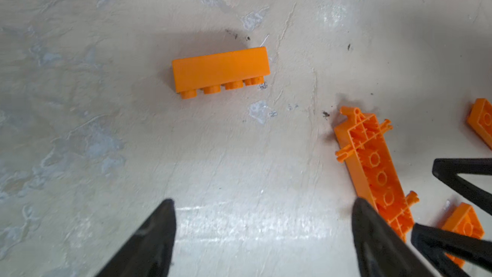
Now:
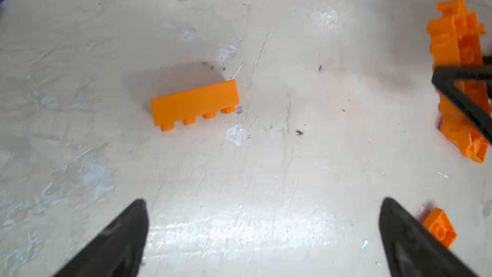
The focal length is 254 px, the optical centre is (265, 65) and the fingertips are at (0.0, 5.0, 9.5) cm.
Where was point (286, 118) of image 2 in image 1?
[312, 98]
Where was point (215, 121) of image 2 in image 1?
[238, 95]
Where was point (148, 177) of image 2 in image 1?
[162, 152]
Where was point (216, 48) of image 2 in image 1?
[240, 15]
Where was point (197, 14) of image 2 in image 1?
out of view
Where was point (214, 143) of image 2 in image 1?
[236, 119]
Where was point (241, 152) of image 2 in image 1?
[265, 131]
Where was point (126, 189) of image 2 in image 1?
[138, 164]
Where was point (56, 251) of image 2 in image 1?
[56, 230]
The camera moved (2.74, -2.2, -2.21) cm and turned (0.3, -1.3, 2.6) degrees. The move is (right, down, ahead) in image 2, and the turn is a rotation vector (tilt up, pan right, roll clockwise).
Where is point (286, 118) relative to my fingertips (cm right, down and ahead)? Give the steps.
Same point in image 1: (312, 98)
Lens distortion: small
Corrected for the turn = (312, 98) rotated by (-0.3, 1.3, -2.6) degrees = (320, 97)
Parallax in x = 320 - 286 = 34 px
Pixels from centre = 320 - 265 = 55 px
Depth = (focal length · move right - pixels from centre · move ahead) / parallax = (254 · 2.74 - 55 · (-2.21)) / 34 = (695.96 - (-121.55)) / 34 = 817.51 / 34 = 24.0 cm
Right of the camera ≈ 2.0 cm
Down from the camera ≈ 4.8 cm
From the fingertips = (right, down, depth) - fingertips = (2.0, 4.8, 24.0) - (0.0, 5.0, 9.5) = (2.0, -0.2, 14.5) cm
Between the fingers? no
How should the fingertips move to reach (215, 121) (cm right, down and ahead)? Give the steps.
Same point in image 1: (238, 95)
Lens distortion: small
Corrected for the turn = (238, 95) rotated by (-0.3, 1.3, -2.6) degrees = (245, 97)
Parallax in x = 245 - 215 = 30 px
Pixels from centre = 245 - 265 = -20 px
Depth = (focal length · move right - pixels from centre · move ahead) / parallax = (254 · 2.74 - (-20) · (-2.21)) / 30 = (695.96 - 44.2) / 30 = 651.76 / 30 = 21.7 cm
Right of the camera ≈ -4.2 cm
Down from the camera ≈ 4.5 cm
From the fingertips = (right, down, depth) - fingertips = (-4.2, 4.5, 21.7) - (0.0, 5.0, 9.5) = (-4.2, -0.5, 12.2) cm
Between the fingers? no
